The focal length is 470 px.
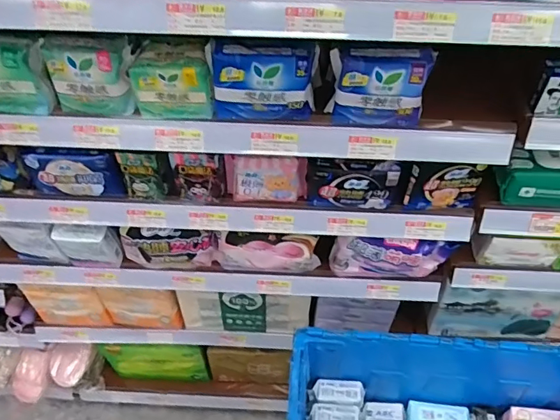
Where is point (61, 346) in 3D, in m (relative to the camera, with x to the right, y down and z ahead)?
(-0.608, 0.380, 1.321)

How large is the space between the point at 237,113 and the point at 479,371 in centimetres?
66.3

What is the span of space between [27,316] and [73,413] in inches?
19.05

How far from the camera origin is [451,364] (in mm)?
883

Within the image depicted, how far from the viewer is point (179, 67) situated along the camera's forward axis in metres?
0.58

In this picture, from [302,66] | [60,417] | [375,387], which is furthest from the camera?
[60,417]

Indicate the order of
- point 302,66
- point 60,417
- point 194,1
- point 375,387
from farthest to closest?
point 60,417 > point 375,387 > point 302,66 > point 194,1

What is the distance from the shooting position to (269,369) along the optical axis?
1322mm

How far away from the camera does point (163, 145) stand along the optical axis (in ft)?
2.14

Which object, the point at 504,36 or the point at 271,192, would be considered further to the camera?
the point at 271,192

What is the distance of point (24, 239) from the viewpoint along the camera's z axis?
2.873 ft

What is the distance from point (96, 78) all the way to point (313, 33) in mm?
279

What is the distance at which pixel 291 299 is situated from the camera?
3.265ft

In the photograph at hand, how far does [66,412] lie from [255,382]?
2.129 feet

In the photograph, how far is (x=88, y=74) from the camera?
1.937 ft

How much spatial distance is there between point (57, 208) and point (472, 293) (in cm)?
81.1

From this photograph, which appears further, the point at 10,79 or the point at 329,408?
the point at 329,408

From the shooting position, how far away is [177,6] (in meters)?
0.50

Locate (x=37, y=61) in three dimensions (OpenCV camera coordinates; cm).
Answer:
(-30.1, -18.5, 59.0)

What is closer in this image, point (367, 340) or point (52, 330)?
point (367, 340)

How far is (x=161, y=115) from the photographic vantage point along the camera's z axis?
638 millimetres

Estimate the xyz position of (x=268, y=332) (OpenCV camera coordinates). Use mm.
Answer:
(-27, 287, 1111)

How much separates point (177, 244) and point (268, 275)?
0.613 feet
